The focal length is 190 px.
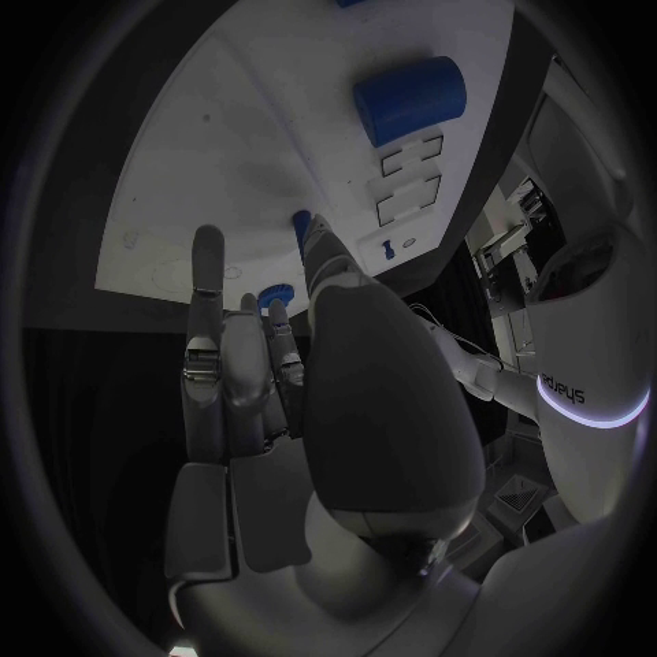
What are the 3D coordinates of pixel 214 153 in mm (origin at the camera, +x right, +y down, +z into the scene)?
(-59, -75, 71)

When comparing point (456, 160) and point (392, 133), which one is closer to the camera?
point (392, 133)

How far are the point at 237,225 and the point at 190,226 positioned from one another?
36mm

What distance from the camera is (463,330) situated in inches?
49.91

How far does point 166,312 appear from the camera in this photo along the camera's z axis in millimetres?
211

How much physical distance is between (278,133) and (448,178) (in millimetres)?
191

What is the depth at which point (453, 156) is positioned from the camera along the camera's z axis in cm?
12.7

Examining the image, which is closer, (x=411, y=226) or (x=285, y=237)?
(x=285, y=237)

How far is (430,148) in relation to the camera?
0.347 feet

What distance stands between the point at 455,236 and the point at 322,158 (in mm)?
353

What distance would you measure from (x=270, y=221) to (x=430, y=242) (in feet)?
1.015

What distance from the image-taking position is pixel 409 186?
13.7 centimetres

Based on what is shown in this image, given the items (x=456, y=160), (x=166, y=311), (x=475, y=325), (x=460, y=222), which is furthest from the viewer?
(x=475, y=325)

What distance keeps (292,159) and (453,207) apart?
253mm

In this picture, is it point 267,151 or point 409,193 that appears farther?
point 409,193

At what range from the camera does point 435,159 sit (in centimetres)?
12.9

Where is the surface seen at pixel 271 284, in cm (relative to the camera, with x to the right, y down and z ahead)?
(-7.6, -5.1, 25.8)

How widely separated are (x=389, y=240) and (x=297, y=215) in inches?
6.11

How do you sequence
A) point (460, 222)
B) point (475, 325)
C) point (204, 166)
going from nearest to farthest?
point (204, 166), point (460, 222), point (475, 325)

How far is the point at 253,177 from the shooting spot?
0.096m

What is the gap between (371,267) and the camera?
318 millimetres

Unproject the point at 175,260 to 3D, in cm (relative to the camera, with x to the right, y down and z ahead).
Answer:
(-14.3, -5.2, 13.9)

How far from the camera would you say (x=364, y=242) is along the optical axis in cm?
23.5
